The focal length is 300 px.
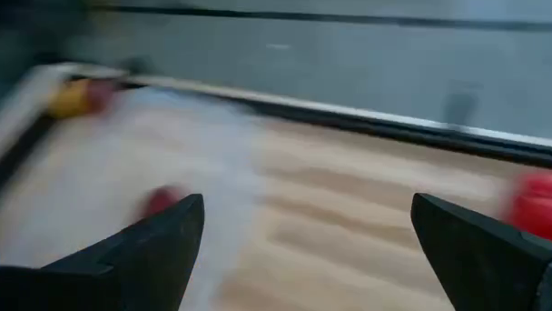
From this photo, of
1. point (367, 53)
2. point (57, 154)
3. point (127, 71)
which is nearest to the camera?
point (57, 154)

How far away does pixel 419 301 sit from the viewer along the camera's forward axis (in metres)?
0.310

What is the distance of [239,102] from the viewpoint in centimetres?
49.3

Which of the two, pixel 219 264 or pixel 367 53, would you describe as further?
pixel 367 53

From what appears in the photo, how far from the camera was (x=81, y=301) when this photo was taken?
0.169 feet

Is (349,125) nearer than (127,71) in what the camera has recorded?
Yes

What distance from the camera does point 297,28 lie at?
1844mm

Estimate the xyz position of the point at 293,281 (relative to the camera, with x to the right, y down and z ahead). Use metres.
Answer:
(0.022, 0.151, 0.350)

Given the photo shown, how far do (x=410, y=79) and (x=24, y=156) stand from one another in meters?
1.532

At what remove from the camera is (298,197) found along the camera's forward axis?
1.305 ft

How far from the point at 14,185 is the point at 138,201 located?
27.1 centimetres

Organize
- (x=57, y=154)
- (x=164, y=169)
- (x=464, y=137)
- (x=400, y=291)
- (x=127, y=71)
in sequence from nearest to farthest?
(x=400, y=291)
(x=464, y=137)
(x=164, y=169)
(x=57, y=154)
(x=127, y=71)

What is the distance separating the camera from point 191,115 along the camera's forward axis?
0.515 meters

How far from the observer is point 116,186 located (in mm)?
481

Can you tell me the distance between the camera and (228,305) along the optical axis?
1.164 ft

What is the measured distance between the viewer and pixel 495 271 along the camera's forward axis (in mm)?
68

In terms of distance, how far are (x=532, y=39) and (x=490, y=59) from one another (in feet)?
0.781

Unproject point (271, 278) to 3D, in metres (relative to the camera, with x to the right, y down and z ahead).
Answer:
(-0.005, 0.150, 0.357)

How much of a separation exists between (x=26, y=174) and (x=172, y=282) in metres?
0.627

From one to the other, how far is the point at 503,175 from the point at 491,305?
0.360 meters

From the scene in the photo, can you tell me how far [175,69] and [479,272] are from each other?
6.721 feet

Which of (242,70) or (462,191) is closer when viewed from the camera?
(462,191)

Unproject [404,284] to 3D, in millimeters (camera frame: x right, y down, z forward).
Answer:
(144, 144, 321)
